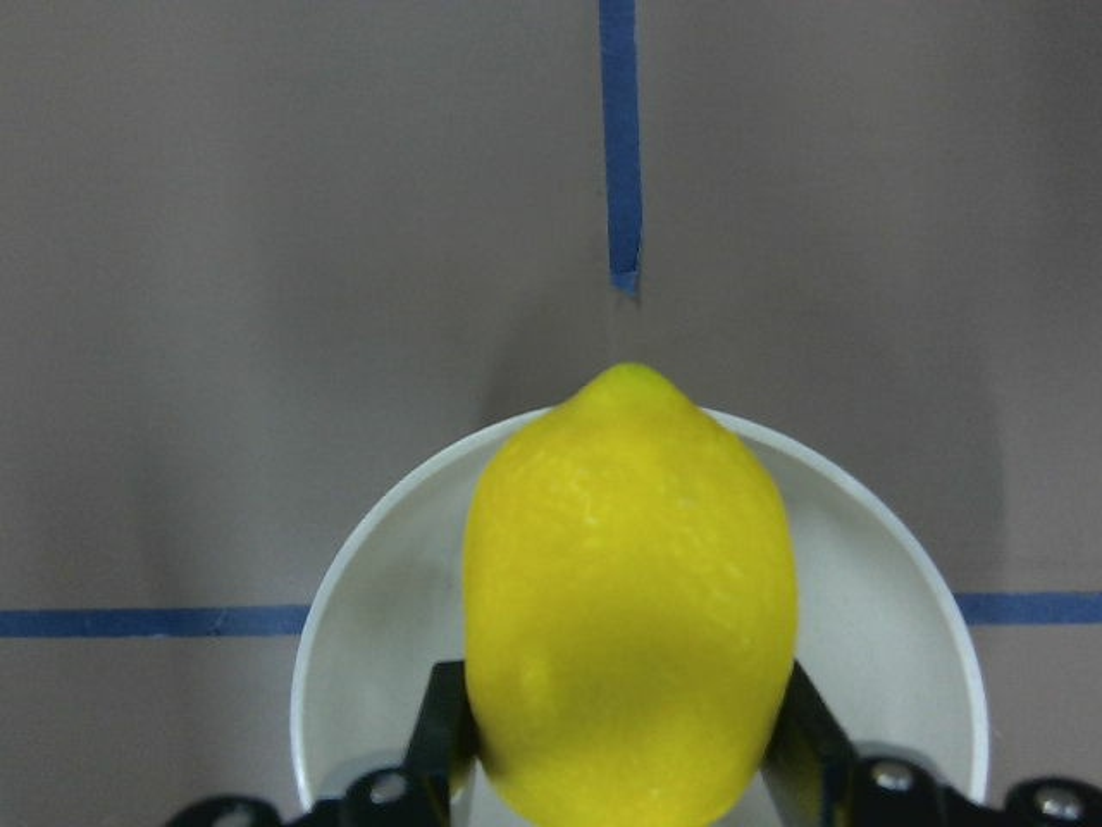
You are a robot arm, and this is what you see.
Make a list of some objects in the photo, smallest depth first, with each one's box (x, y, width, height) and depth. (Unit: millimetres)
- white bowl: [291, 412, 697, 415]; 195 mm
- blue tape: [599, 0, 43, 296]; 224 mm
- blue tape: [956, 593, 146, 32]; 232 mm
- blue tape: [0, 605, 308, 34]; 258 mm

